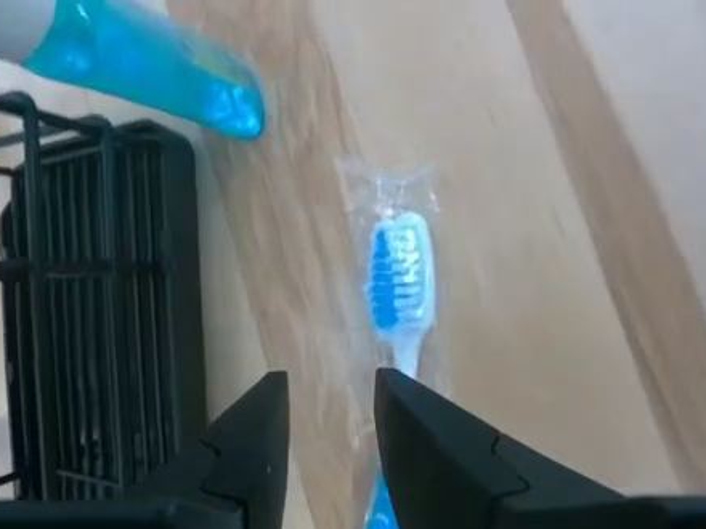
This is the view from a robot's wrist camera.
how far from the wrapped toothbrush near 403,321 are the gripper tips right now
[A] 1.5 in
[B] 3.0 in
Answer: A
